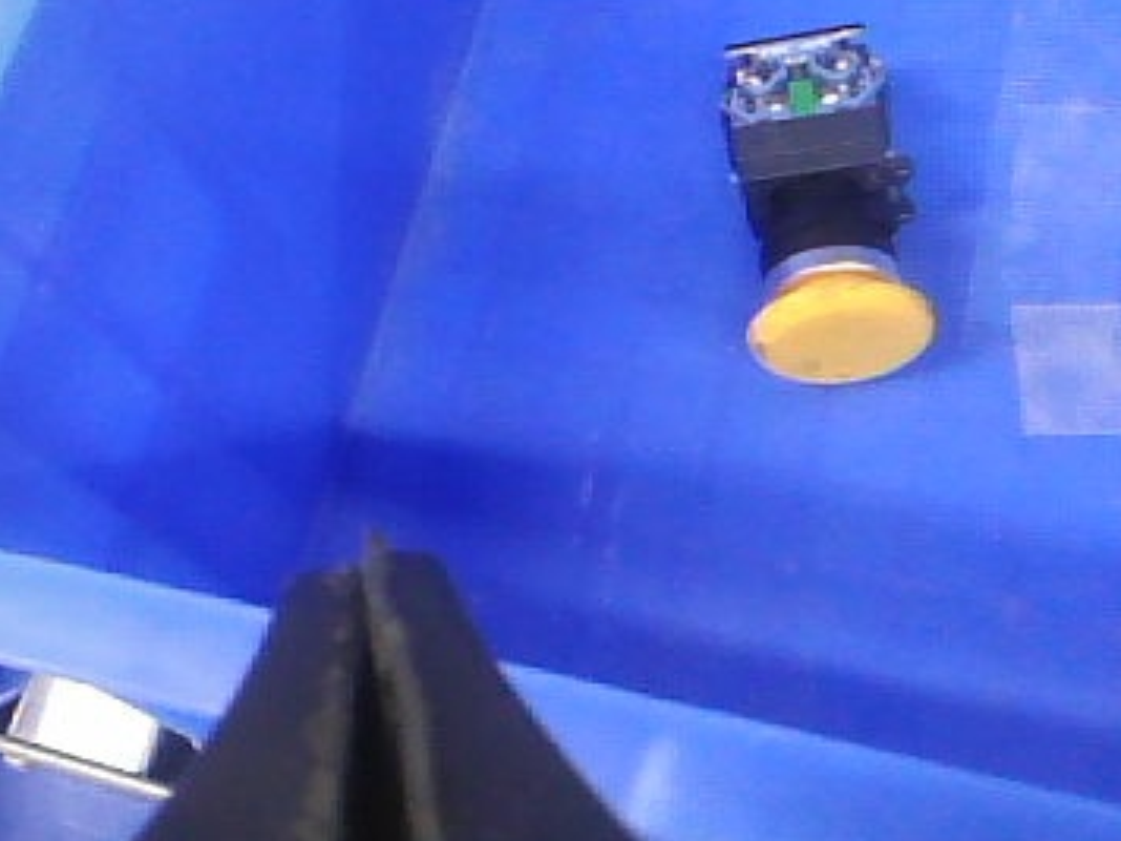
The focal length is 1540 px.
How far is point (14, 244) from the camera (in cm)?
25.0
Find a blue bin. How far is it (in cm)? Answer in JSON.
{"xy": [300, 225], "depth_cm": 33.9}
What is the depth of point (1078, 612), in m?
0.287
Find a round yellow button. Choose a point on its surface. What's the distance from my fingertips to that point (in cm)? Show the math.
Where the fingertips would meet: at (368, 681), depth: about 11.7 cm
Round yellow button: at (839, 326), depth: about 30.7 cm
Forward = object depth - fingertip depth = 30.7 - 11.7 = 19.0 cm
Right of the fingertips: about 9.4 cm
Down from the fingertips: about -1.9 cm
Straight-line distance = sqrt(forward^2 + right^2 + down^2) = sqrt(19.0^2 + 9.4^2 + (-1.9)^2) = 21.3 cm
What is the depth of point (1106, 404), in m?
0.304
